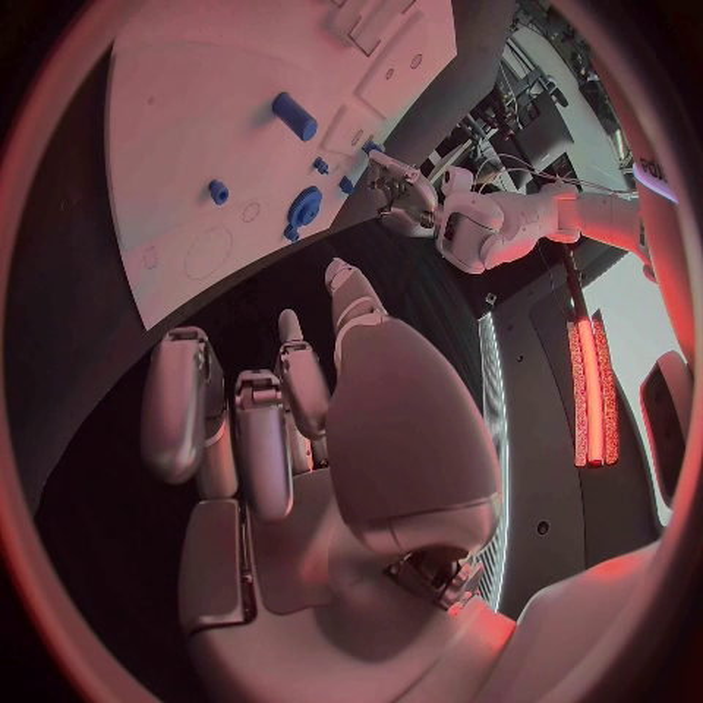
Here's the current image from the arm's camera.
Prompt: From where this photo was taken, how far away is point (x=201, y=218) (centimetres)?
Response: 13.8

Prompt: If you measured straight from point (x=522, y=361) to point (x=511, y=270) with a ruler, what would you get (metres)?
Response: 1.196

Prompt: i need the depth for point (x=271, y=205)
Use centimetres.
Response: 21.3

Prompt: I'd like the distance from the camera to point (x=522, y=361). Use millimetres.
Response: 1472

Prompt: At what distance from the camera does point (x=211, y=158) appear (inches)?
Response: 3.8

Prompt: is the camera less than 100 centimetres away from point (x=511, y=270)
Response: No.

